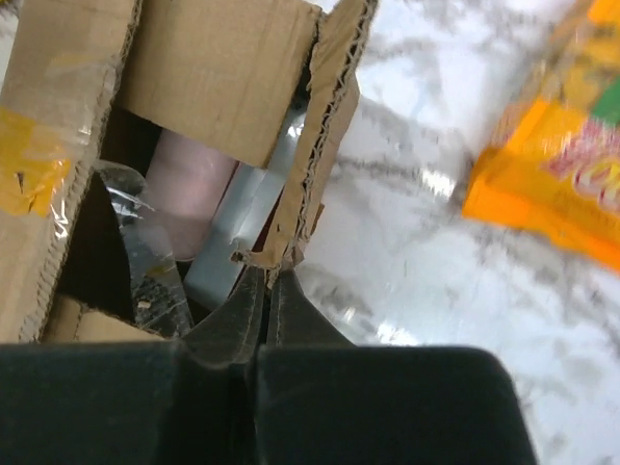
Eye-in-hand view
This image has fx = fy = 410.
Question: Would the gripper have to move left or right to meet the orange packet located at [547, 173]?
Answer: right

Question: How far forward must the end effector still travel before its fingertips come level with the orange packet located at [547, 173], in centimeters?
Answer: approx. 10.0 cm

